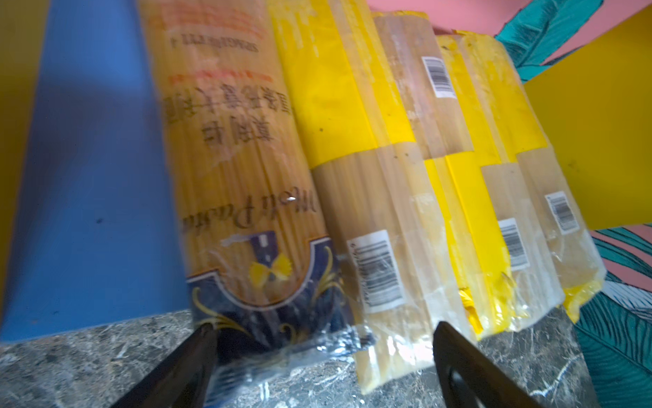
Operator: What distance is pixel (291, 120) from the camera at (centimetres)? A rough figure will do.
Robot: 14 centimetres
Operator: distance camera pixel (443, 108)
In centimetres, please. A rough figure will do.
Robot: 19 centimetres
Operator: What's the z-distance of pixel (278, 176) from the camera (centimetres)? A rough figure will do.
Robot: 12 centimetres
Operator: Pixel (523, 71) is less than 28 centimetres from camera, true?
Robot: no
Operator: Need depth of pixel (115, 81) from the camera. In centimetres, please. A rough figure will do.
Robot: 13 centimetres
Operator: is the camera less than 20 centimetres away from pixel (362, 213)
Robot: yes
